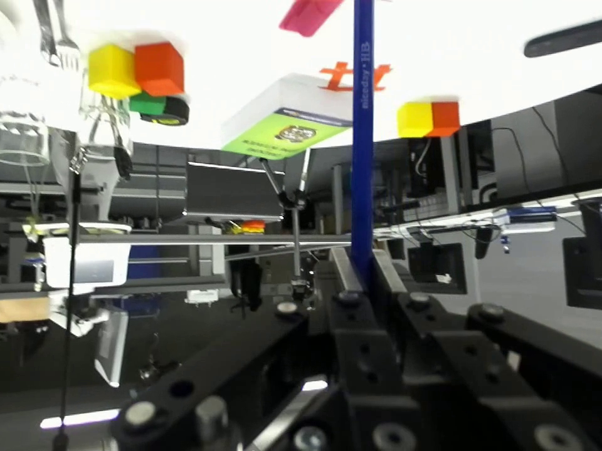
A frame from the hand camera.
(1) Which is nearer in depth, the spot at <4, 176> or the spot at <500, 187>?
Solution: The spot at <500, 187>, by the look of it.
(2) Does the spot at <152, 42> lie farther from the camera than the spot at <88, 321>?
Solution: Nope
(3) Does the spot at <209, 284> fall at a range of less than 200 cm from the camera?
Solution: Nope
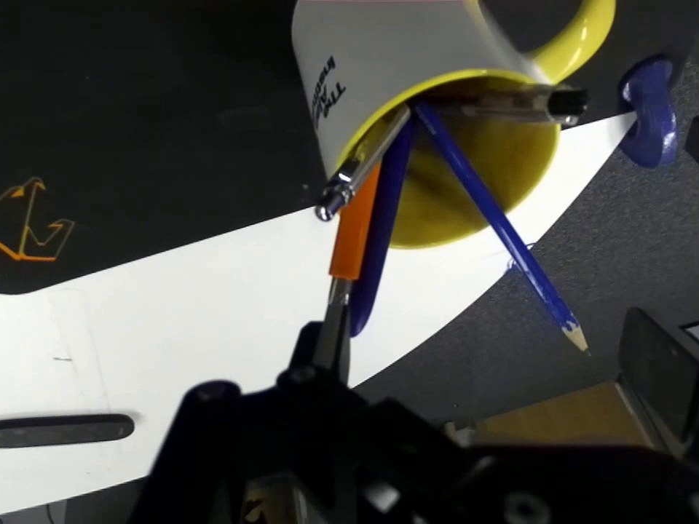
(4) Which is nearer in depth, the silver pen at pixel <360, 167> or the spot at <572, 228>?
Solution: The silver pen at pixel <360, 167>, by the look of it.
(5) Does the spot at <567, 287> lie farther from the camera than the spot at <60, 337>?
Solution: Yep
(6) Does the spot at <459, 413> fall at a range of less than 200 cm from the camera?
Solution: Nope
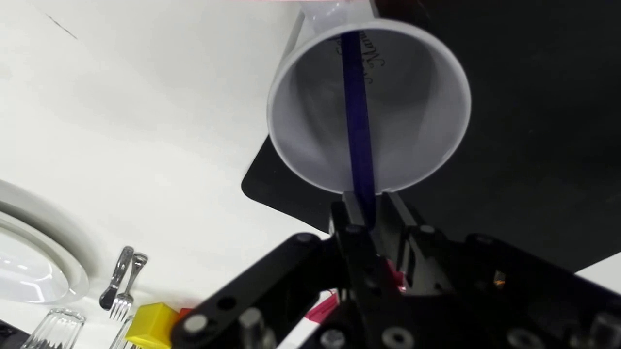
(7) Which is nearer in depth, the dark blue stick at pixel <358, 116> or the spot at <388, 76>?
Solution: The dark blue stick at pixel <358, 116>, by the look of it.
(8) Does the spot at <526, 112> lie farther from the camera than the spot at <562, 25>?
Solution: Yep
(9) Does the spot at <57, 171> fall at a range of less than 60 cm from the camera?
Solution: Yep
